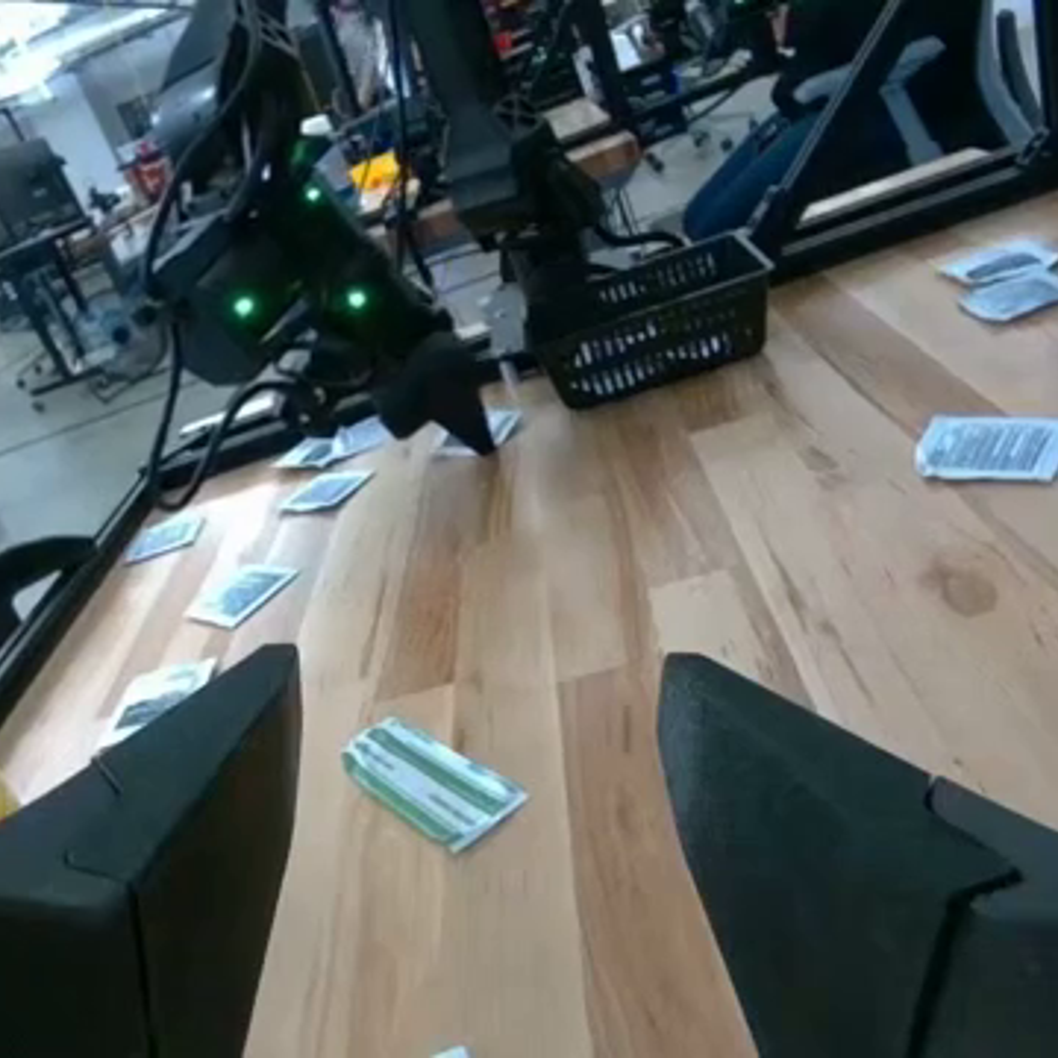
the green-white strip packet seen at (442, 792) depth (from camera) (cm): 36
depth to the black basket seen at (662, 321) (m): 0.63
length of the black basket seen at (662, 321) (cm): 15
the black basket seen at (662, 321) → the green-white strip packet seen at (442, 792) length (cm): 39
